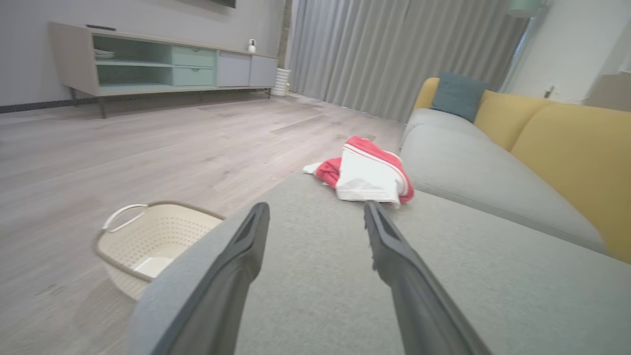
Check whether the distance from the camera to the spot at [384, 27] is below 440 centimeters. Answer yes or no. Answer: Yes
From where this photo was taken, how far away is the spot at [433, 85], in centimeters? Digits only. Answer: 259.7
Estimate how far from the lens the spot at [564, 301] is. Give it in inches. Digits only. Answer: 11.1
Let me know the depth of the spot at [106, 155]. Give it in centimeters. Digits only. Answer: 110.4
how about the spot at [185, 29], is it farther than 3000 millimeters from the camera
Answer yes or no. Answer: No
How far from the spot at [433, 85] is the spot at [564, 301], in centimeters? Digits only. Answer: 281.7
